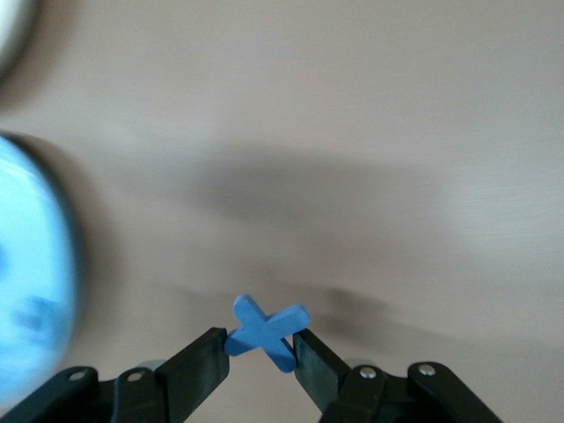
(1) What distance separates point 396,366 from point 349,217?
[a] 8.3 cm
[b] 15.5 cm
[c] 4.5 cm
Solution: [a]
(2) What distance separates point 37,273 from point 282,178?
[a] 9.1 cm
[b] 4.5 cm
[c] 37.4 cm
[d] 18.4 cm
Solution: [d]
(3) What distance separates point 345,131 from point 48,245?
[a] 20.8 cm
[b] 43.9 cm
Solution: [a]
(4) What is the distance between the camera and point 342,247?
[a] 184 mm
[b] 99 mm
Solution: [a]
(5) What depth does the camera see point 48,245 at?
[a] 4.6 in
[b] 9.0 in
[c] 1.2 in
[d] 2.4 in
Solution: [b]
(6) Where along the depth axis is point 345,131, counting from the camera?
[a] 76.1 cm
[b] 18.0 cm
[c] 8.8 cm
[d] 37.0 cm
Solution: [b]
